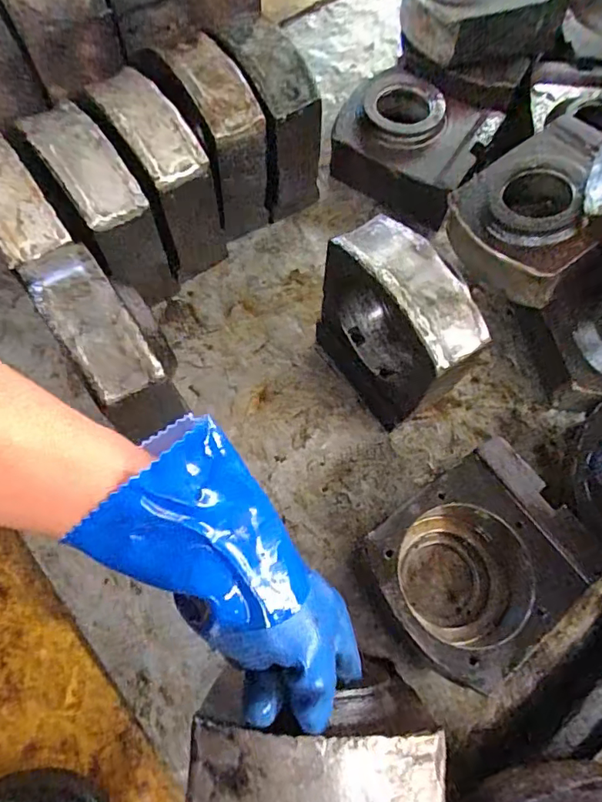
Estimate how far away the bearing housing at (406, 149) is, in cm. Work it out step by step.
Edges: (437, 88), (370, 198)
True span: about 16.9 cm
Apparent span = sqrt((437 - 370)^2 + (198 - 88)^2) = 129 px
Focal length: about 520 px
Distance = focal length * true span / apparent span = 520 * 16.9 / 129 = 68.1 cm
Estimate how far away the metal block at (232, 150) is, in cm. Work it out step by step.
Edges: (194, 38), (267, 225)
True span: about 22.8 cm
Apparent span = sqrt((267 - 194)^2 + (225 - 38)^2) = 201 px
Distance = focal length * true span / apparent span = 520 * 22.8 / 201 = 59.0 cm
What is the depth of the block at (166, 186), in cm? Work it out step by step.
Edges: (115, 75), (215, 264)
True span: about 23.7 cm
Apparent span = sqrt((215 - 115)^2 + (264 - 75)^2) = 214 px
Distance = focal length * true span / apparent span = 520 * 23.7 / 214 = 57.6 cm
